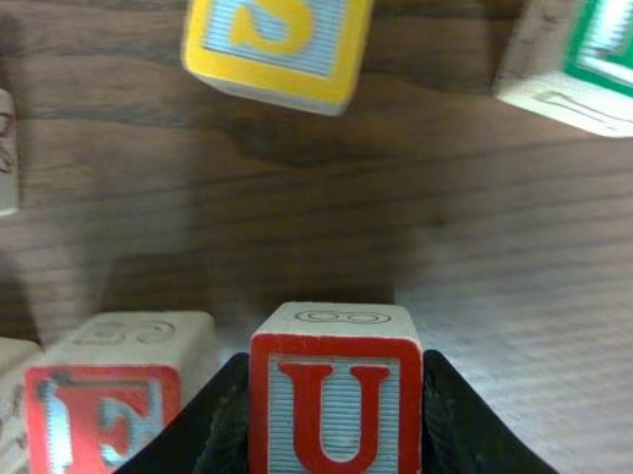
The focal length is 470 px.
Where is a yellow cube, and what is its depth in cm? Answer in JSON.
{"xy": [281, 6], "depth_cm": 8.0}
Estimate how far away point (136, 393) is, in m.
0.089
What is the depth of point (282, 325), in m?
0.087
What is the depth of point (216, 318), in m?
0.118
